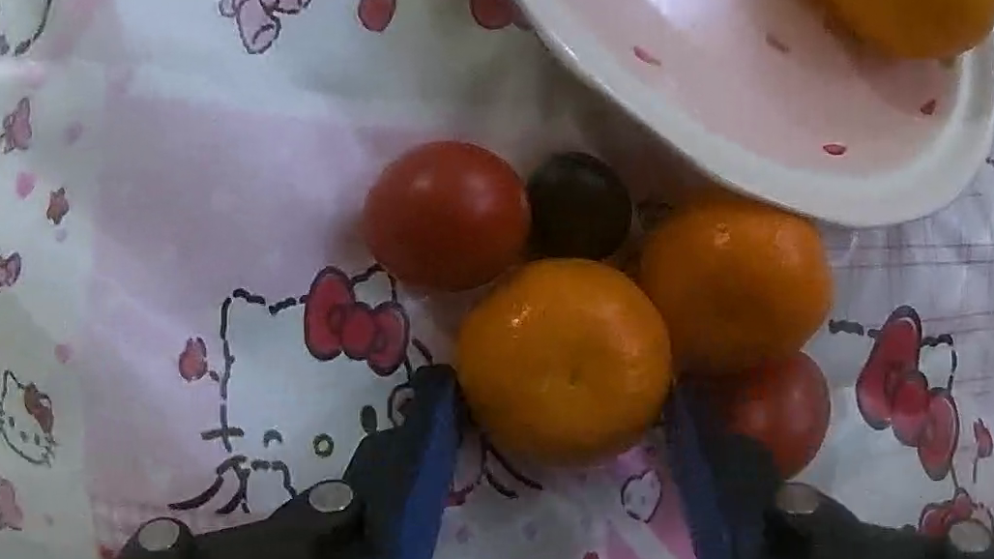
Query: please estimate depth for the big mandarin @ x=566, y=348
Give it in centimeters.
Result: 10.6 cm
Query: Grasp planning: width of the big mandarin @ x=566, y=348, in centimeters?
Result: 4.1 cm
Query: Please report the distance between the lens and the plate. Give it in centimeters.
Result: 15.2 cm
